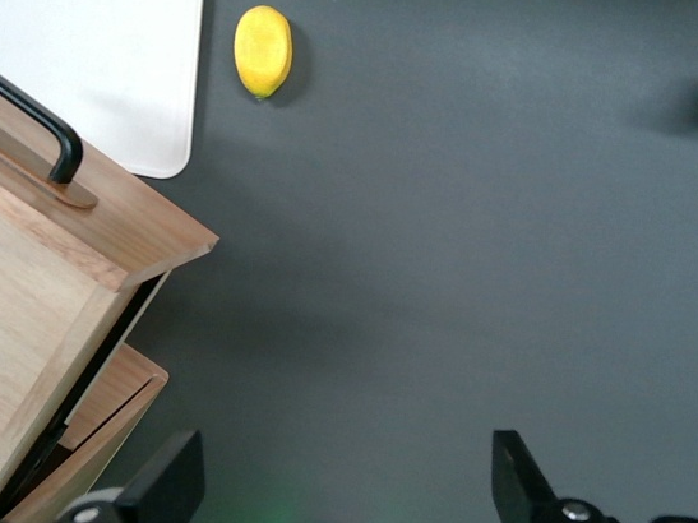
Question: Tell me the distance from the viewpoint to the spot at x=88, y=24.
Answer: 0.537 m

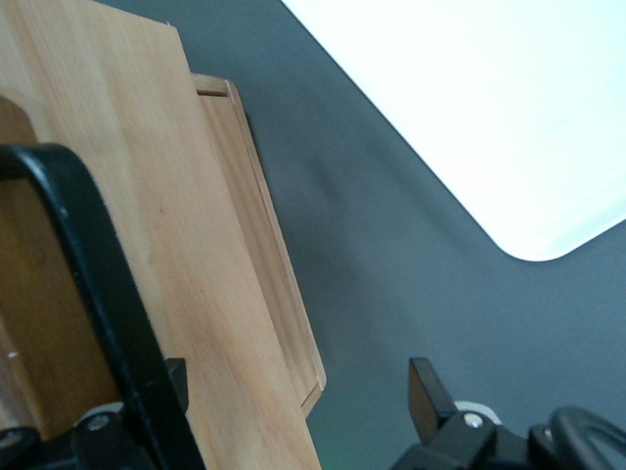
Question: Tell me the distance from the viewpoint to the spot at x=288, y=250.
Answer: 0.404 m

